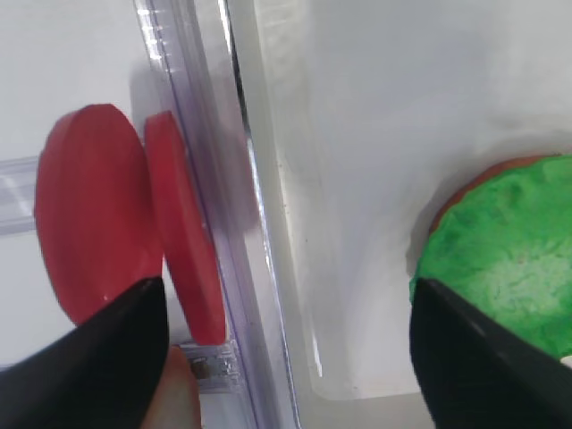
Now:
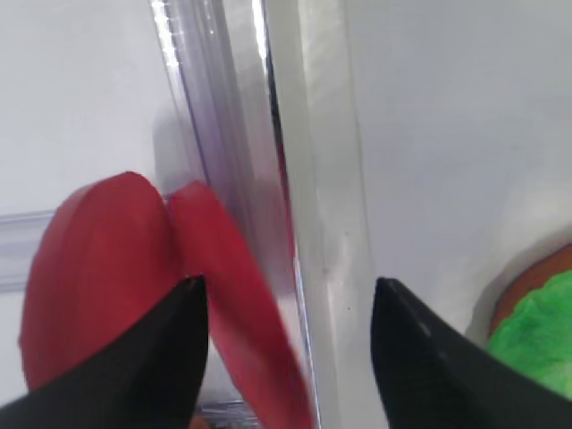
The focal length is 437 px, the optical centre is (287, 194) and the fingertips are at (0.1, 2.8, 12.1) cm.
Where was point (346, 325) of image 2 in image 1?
[305, 256]
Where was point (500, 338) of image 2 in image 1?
[430, 250]
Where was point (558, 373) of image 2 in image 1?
[480, 280]
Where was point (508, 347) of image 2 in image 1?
[438, 258]
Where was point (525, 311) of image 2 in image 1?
[448, 224]
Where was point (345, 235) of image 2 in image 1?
[299, 172]
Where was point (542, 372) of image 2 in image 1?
[468, 280]
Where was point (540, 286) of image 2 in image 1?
[458, 201]
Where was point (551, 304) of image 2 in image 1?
[467, 215]
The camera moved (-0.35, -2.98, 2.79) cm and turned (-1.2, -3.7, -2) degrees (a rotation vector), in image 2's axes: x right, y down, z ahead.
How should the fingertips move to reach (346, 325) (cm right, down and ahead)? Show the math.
Match in image 1: (305, 256)
Lens distortion: small
Corrected for the turn = (305, 256) rotated by (1.2, 3.7, 2) degrees = (331, 248)
Disparity in y = 248 − 325 = -77 px
Pixels from centre = 248 − 194 = 54 px
Depth = (focal length × move down − pixels from centre × move ahead) ÷ disparity = (437 × (-2.98) − 54 × 2.79) ÷ (-77) = (-1302.26 − 150.66) ÷ (-77) = -1452.92 ÷ (-77) = 18.9 cm
Right of the camera = (x − centre x) × depth ÷ focal length = (346 − 287) × 18.9 ÷ 437 = 2.6 cm
Down from the camera = (y − centre y) × depth ÷ focal length = (325 − 194) × 18.9 ÷ 437 = 5.7 cm
From the fingertips = (right, down, depth) − fingertips = (2.6, 5.7, 18.9) − (0.1, 2.8, 12.1) = (2.5, 2.9, 6.8) cm
Would closing now pinch that exact spot? no
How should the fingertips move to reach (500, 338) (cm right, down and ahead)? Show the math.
Match in image 1: (430, 250)
Lens distortion: small
Corrected for the turn = (430, 250) rotated by (1.2, 3.7, 2) degrees = (460, 247)
Disparity in y = 247 − 338 = -91 px
Pixels from centre = 247 − 194 = 53 px
Depth = (focal length × move down − pixels from centre × move ahead) ÷ disparity = (437 × (-2.98) − 53 × 2.79) ÷ (-91) = (-1302.26 − 147.87) ÷ (-91) = -1450.13 ÷ (-91) = 15.9 cm
Right of the camera = (x − centre x) × depth ÷ focal length = (500 − 287) × 15.9 ÷ 437 = 7.7 cm
Down from the camera = (y − centre y) × depth ÷ focal length = (338 − 194) × 15.9 ÷ 437 = 5.2 cm
From the fingertips = (right, down, depth) − fingertips = (7.7, 5.2, 15.9) − (0.1, 2.8, 12.1) = (7.6, 2.4, 3.8) cm
Would closing now pinch that exact spot? no
